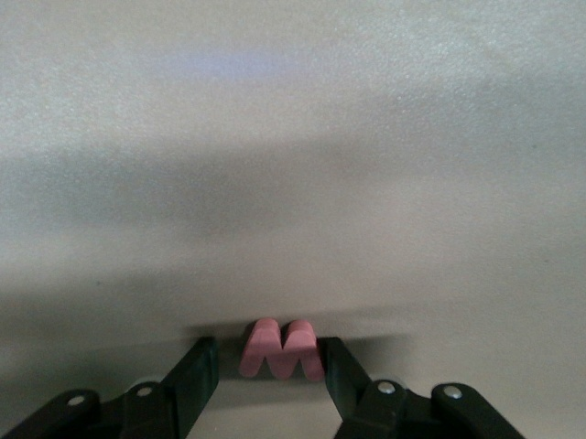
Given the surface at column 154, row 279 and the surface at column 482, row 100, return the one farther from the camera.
the surface at column 154, row 279

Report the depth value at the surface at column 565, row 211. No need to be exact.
0.13 m

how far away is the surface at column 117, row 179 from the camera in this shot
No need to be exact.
0.13 m

